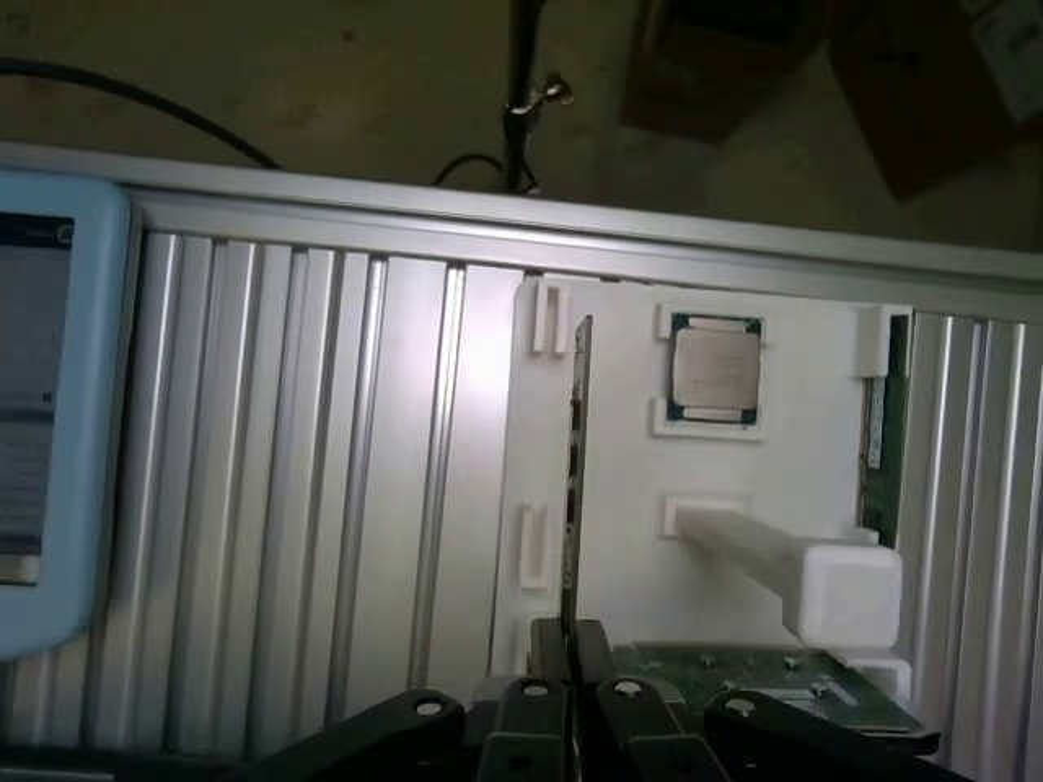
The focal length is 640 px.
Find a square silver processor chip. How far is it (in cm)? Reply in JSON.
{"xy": [714, 378], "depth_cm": 31.3}
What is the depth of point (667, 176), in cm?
120.2
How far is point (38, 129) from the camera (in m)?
1.17
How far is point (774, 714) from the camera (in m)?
0.10
